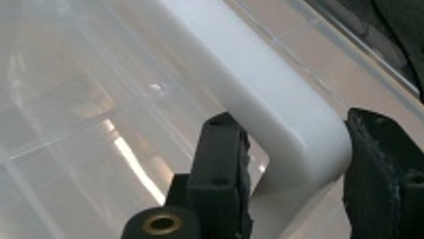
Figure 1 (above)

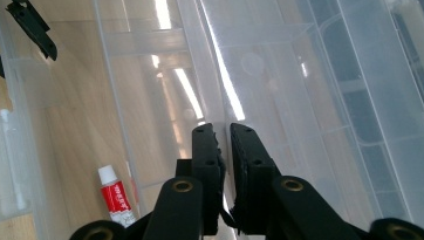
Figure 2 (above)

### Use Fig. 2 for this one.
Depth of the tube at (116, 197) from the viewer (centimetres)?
Along the camera's viewing axis, the tube at (116, 197) is 23.1 centimetres out.

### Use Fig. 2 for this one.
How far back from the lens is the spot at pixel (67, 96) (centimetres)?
From the lens, the spot at pixel (67, 96) is about 25.5 centimetres away.

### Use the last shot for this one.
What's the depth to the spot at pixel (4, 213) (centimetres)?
The spot at pixel (4, 213) appears at a camera distance of 16.6 centimetres.

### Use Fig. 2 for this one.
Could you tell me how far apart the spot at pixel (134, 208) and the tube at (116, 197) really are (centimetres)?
A string stretched from the spot at pixel (134, 208) to the tube at (116, 197) would measure 3.1 centimetres.

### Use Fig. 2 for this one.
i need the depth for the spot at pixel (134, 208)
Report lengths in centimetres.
From the lens, the spot at pixel (134, 208) is about 25.4 centimetres away.

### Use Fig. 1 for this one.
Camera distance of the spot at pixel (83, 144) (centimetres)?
The distance from the camera to the spot at pixel (83, 144) is 34.4 centimetres.

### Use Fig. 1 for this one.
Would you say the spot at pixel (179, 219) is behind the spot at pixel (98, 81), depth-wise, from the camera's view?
No.

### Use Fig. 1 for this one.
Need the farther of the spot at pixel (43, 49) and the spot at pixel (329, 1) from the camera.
Depth comparison of the spot at pixel (43, 49) and the spot at pixel (329, 1): the farther is the spot at pixel (329, 1).

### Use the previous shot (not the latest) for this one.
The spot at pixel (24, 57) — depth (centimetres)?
The camera depth at the spot at pixel (24, 57) is 37.7 centimetres.

